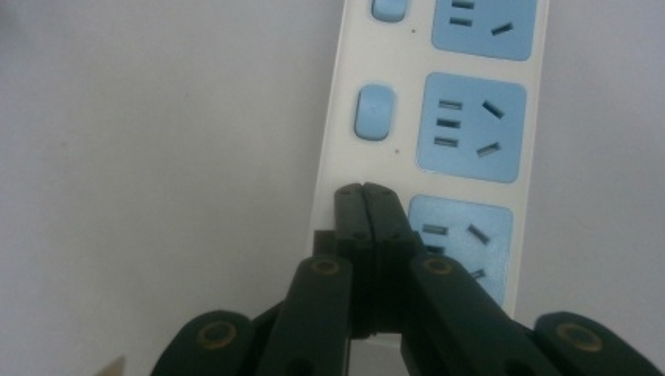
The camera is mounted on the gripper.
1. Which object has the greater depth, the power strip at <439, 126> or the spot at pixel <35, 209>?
the spot at pixel <35, 209>
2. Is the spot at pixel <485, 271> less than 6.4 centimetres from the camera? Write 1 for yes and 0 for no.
0
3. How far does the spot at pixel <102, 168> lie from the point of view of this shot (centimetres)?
14.3 centimetres
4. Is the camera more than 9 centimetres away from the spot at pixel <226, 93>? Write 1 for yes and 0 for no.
1
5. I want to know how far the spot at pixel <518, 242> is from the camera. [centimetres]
11.1 centimetres
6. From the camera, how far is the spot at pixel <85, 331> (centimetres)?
13.9 centimetres
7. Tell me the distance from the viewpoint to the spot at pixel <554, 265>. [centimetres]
13.9 centimetres
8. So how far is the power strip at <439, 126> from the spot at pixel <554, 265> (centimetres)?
8.0 centimetres
